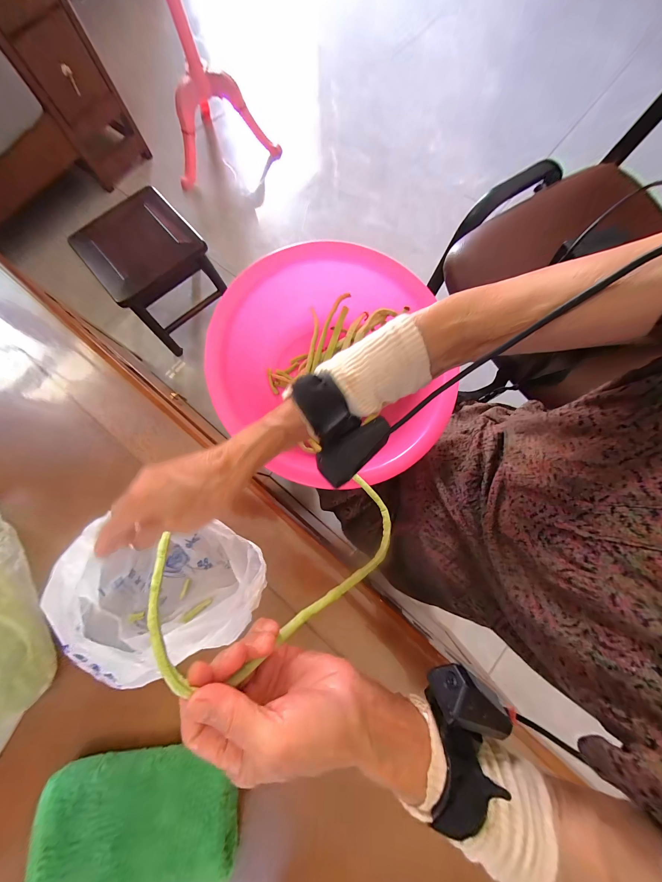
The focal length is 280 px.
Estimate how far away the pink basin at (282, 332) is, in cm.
38.3
